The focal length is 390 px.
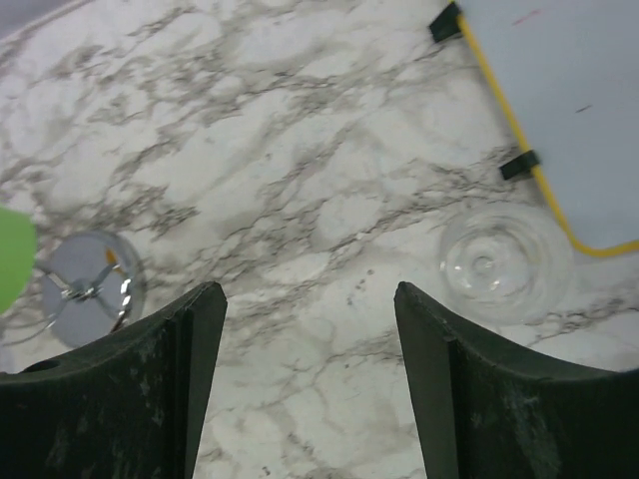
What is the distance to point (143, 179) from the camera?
18.64 inches

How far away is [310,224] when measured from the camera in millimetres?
403

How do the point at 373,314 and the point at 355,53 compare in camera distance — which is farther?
the point at 355,53

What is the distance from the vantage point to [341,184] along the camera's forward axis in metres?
0.396

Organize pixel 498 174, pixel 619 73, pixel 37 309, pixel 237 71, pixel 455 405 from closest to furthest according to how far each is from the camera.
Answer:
pixel 455 405
pixel 619 73
pixel 498 174
pixel 237 71
pixel 37 309

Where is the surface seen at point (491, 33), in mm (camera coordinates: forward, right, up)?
(326, 142, 176)

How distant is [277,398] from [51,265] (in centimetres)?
33.1

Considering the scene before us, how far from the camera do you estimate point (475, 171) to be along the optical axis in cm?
35.8

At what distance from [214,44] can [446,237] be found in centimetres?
34.7

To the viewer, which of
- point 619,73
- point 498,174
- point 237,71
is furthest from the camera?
point 237,71

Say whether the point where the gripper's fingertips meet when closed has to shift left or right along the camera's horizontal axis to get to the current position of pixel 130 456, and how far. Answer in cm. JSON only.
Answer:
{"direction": "left", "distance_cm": 3.3}

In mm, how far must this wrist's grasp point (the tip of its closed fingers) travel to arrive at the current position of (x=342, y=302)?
242

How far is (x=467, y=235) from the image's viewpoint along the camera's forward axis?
1.168 ft

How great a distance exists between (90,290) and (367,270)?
1.074 ft

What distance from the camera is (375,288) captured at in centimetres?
37.8

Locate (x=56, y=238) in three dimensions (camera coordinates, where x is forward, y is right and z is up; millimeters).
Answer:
(509, -350, 6)

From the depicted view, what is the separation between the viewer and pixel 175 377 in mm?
101

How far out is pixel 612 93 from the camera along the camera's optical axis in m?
0.257

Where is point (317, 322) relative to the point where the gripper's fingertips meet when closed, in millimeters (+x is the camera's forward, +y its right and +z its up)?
(244, 0, -61)

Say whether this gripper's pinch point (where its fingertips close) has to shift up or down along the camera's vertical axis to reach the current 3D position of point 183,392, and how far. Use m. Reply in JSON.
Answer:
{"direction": "down", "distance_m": 0.021}

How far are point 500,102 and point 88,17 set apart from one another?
542 mm

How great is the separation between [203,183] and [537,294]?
0.359 meters

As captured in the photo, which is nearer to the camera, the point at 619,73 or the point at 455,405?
the point at 455,405

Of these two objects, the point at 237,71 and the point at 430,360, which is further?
the point at 237,71

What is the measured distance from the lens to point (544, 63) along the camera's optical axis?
29.2cm

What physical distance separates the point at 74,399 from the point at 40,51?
67.3cm

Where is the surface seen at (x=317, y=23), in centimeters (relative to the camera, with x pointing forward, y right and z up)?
(41.9, -0.6, 23.7)
